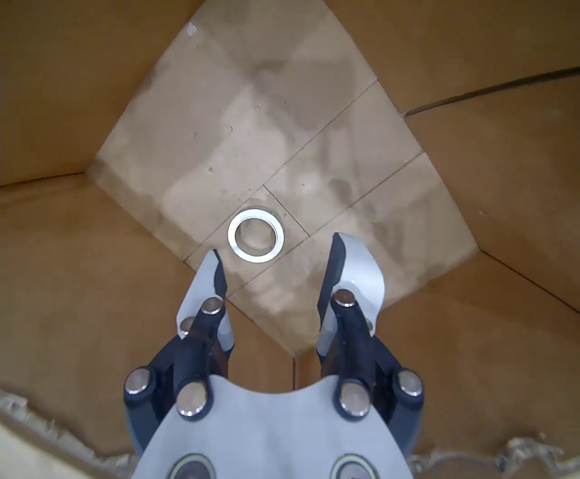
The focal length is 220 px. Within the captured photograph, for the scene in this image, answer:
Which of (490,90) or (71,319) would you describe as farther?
(71,319)

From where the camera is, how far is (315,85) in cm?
15.5

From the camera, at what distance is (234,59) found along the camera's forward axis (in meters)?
0.149

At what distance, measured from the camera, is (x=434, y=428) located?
131mm

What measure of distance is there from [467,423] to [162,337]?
203 mm

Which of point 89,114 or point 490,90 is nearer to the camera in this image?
point 490,90

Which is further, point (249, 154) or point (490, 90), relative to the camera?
point (249, 154)

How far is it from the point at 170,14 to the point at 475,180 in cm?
21.2

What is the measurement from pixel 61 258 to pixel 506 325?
0.300 meters

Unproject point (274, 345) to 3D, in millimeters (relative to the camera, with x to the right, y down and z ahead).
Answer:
(-18, 124, 249)

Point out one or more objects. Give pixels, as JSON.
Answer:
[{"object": "ring", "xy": [231, 235]}]

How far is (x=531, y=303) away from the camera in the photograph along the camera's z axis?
0.142m

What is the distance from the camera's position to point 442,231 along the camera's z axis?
0.197 meters

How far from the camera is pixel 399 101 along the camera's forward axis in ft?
0.482

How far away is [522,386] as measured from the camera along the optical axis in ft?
0.378

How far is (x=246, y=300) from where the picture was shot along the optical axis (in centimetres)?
23.3

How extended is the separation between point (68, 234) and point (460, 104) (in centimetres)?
24.5

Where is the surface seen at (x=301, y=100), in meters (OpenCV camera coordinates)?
(0.009, -0.101, 0.159)
